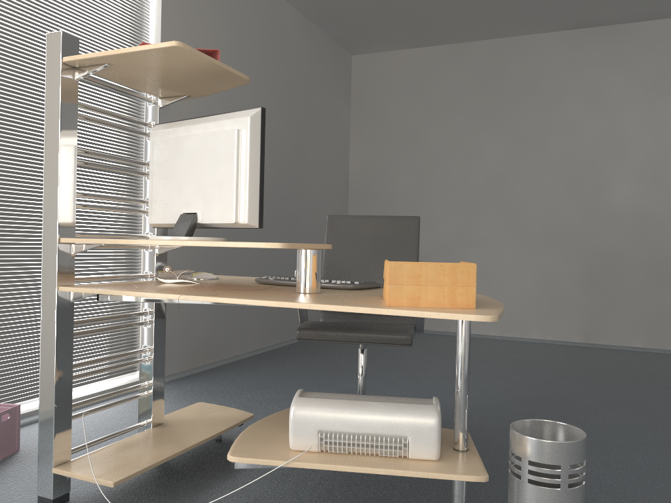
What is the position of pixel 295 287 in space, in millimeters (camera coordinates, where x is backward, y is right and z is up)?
(-2063, -141, -129)

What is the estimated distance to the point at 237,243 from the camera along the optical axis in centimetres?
161

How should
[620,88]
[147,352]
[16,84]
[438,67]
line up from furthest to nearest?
1. [438,67]
2. [620,88]
3. [16,84]
4. [147,352]

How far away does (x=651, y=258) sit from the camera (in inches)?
207

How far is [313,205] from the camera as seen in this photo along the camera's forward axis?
5.62 m

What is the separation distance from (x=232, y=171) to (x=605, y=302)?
4.63 m

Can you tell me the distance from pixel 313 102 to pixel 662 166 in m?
3.23

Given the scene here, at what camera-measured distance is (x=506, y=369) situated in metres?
4.30

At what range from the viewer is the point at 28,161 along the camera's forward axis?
9.30ft

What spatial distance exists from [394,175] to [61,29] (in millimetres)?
3825

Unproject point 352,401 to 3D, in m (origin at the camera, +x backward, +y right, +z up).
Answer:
(-1.69, 0.05, -0.44)

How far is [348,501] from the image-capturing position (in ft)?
6.61

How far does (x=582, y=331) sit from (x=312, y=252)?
14.5 ft

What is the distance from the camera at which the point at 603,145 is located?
5402 mm

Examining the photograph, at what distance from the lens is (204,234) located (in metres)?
4.03

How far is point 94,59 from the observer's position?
1.84 meters

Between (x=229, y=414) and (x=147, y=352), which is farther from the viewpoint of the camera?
(x=229, y=414)

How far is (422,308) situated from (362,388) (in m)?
1.32

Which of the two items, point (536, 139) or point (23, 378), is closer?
point (23, 378)

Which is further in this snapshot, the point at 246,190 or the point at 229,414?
the point at 229,414

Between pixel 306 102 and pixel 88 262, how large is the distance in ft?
9.45

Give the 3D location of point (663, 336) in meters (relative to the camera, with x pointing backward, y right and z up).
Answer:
(-5.21, 2.94, -0.76)

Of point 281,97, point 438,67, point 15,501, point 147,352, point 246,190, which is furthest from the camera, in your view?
point 438,67
